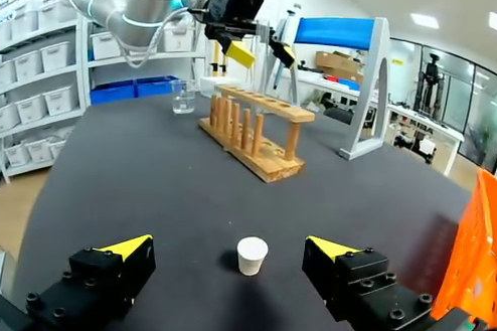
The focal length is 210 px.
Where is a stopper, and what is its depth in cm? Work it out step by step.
Pixel: (251, 254)
Edges: (237, 256), (266, 256)
Apparent span = 266 - 237 = 29 px
Real span ≈ 1.9 cm
Depth = focal length × real span / apparent span = 210 × 1.9 / 29 = 13.8 cm
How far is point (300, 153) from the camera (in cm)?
34.2
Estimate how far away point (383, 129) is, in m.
0.374
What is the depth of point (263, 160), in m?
0.282
